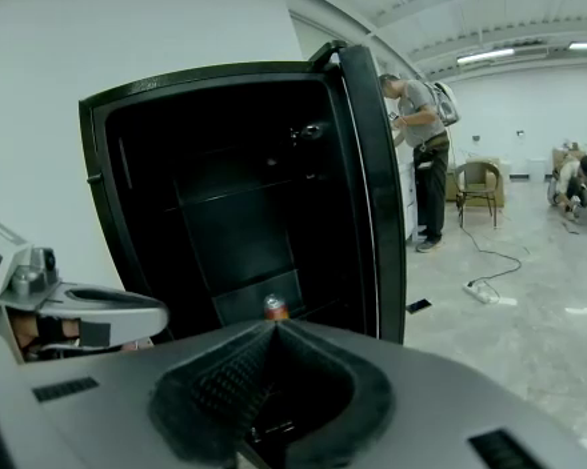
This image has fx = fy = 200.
Which is farther out, pixel [432, 327] or pixel [147, 81]?
=> pixel [432, 327]
the camera and pixel [450, 283] more than 3 meters apart? Answer yes or no.
=> no
Pixel [123, 335] — depth?
=> Roughly 0.117 meters.
what's the real distance pixel [382, 160] to pixel [123, 335]
=> The distance is about 0.337 meters.
How far away does pixel [382, 160] sit from the point where this was shot?
=> It's 0.253 meters away.
